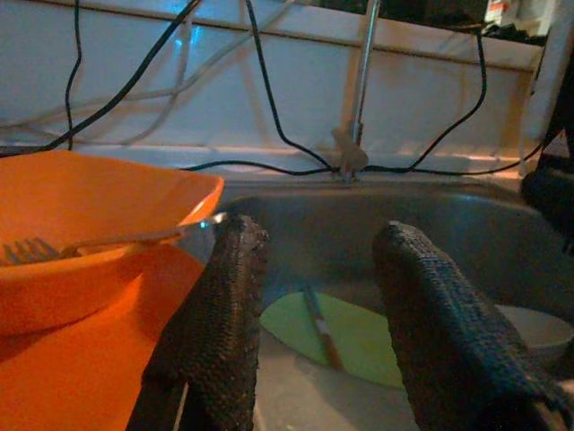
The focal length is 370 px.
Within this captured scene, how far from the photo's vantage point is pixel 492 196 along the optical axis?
1.810ft

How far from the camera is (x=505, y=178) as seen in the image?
2.125 feet

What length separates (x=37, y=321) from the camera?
0.542ft

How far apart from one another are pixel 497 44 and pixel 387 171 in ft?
0.874

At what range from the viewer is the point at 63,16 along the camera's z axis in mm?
393

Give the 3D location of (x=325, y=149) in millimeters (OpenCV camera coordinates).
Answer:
(52, -103, 564)

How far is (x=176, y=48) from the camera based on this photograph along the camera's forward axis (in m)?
0.445

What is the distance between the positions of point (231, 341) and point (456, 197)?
55.2cm

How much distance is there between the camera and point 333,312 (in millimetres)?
496

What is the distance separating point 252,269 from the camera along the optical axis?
0.266ft

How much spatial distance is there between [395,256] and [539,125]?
2.063 ft

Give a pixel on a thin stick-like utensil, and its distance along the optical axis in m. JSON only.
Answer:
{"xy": [320, 326], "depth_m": 0.464}

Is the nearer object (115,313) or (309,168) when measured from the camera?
(115,313)

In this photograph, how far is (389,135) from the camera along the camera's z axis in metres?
0.603

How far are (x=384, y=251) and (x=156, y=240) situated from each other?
10.5cm

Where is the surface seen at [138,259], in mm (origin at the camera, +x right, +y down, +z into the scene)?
(-71, 20, 167)

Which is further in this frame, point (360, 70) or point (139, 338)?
point (360, 70)
